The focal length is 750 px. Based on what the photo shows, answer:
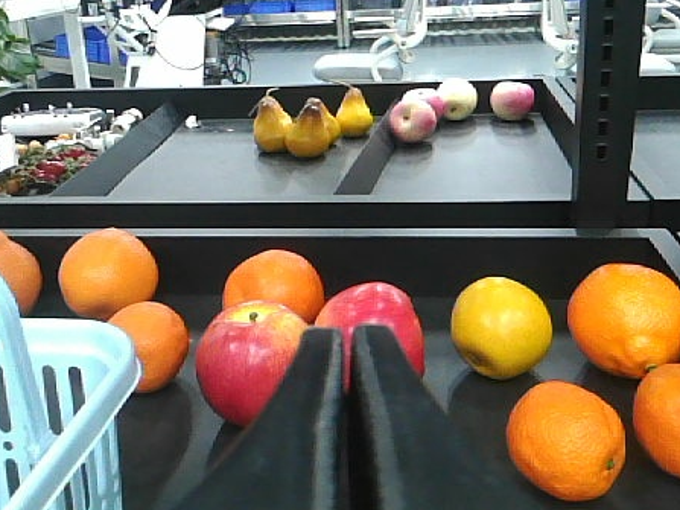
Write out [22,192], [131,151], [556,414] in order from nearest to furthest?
[556,414]
[22,192]
[131,151]

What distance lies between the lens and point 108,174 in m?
1.177

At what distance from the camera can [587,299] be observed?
622mm

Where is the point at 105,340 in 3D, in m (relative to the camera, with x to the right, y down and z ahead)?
(-0.128, 0.046, 0.426)

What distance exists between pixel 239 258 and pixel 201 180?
417 millimetres

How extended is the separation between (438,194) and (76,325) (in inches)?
27.09

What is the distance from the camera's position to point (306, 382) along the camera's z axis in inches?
3.91

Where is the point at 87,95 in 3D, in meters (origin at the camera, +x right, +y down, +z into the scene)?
(-0.513, -0.325, 1.537)

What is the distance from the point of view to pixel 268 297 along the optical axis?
0.653 meters

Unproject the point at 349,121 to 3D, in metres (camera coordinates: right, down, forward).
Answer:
(0.016, -0.236, 1.326)

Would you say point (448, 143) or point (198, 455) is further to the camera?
point (448, 143)

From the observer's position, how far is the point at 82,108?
145.9 centimetres

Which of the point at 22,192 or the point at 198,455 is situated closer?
the point at 198,455

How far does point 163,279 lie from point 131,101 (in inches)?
32.32

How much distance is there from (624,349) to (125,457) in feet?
1.249

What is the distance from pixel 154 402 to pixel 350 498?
54.9cm

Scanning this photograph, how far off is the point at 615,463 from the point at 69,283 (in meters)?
0.498

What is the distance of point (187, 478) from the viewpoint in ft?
1.791

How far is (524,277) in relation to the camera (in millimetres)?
762

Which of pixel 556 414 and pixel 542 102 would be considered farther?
pixel 542 102

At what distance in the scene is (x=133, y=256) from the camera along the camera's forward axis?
0.738m

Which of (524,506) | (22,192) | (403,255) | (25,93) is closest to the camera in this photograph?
(524,506)

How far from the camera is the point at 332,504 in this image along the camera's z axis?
0.077 m
